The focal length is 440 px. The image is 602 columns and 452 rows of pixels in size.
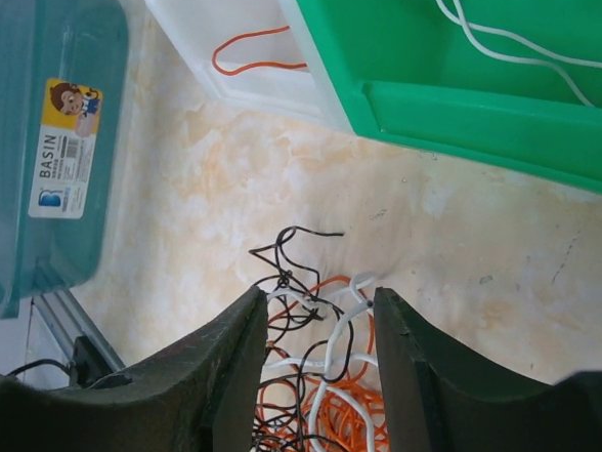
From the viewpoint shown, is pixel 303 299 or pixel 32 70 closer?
pixel 303 299

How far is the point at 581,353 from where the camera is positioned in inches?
5.89

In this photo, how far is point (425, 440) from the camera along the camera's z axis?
0.068 m

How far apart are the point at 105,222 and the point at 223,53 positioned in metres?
0.292

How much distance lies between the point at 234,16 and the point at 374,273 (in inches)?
6.47

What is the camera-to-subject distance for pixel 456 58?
18.3cm

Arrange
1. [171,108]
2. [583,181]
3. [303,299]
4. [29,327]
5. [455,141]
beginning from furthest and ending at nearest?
[29,327], [171,108], [303,299], [455,141], [583,181]

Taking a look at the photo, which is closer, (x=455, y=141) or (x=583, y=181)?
(x=583, y=181)

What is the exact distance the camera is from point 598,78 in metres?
0.144

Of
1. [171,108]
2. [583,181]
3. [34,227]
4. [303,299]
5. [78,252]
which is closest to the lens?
[583,181]

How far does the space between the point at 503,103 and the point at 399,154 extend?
0.271 feet

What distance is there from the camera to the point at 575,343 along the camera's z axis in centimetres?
15.1

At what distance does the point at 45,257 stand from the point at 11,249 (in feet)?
0.102

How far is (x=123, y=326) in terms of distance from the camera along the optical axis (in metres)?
0.446

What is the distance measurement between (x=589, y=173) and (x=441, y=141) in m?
0.050

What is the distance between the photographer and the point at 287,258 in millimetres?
267

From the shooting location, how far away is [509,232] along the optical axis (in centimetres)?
17.0

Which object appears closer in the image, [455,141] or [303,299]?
[455,141]

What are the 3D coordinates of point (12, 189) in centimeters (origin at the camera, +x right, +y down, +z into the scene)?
(-33.4, -4.3, 53.7)

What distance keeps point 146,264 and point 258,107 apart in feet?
0.745

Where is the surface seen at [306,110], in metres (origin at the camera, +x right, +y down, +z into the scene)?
(0.003, -0.054, 0.207)

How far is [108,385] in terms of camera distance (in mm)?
71

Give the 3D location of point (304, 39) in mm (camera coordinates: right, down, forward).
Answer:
(2, -68, 163)
